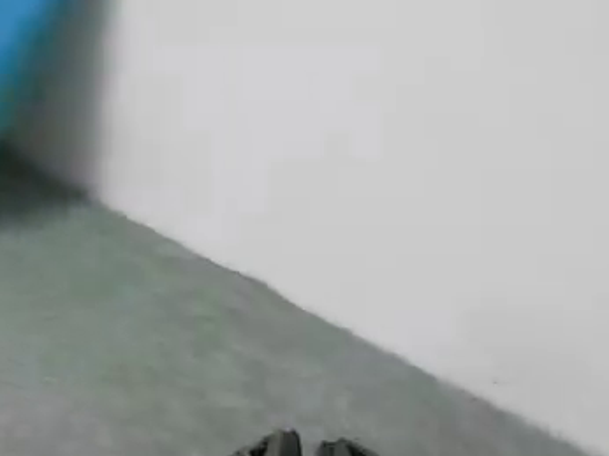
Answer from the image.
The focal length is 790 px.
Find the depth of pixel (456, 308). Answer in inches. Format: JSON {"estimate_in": 20.2}
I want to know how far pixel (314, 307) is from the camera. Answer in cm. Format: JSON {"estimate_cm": 55.4}
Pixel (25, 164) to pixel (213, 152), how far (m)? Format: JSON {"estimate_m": 0.171}
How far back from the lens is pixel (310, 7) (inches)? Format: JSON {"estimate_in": 19.8}
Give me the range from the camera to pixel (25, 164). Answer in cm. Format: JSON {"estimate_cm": 65.7}
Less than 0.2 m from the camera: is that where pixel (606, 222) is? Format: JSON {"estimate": false}
